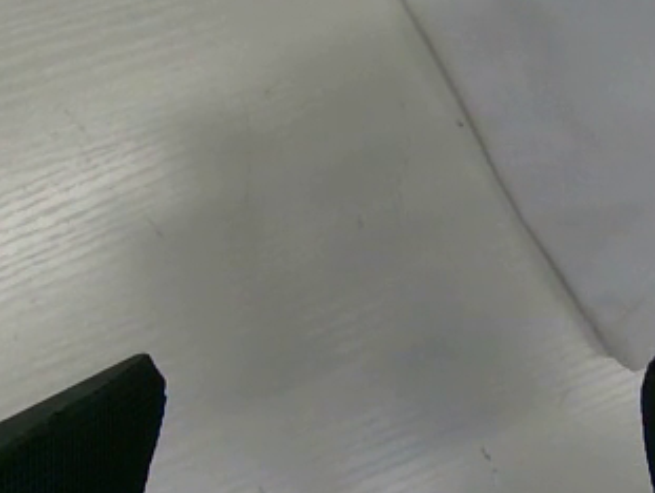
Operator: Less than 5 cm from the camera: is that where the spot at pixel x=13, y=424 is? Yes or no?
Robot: No.
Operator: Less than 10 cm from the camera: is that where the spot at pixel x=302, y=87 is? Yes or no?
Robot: No.
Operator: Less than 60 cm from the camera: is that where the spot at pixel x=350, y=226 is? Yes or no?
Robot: Yes.
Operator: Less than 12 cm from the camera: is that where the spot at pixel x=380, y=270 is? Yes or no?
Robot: No.
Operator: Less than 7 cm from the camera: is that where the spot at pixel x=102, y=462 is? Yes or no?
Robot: No.
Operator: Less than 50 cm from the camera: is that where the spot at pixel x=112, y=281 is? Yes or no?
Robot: Yes.
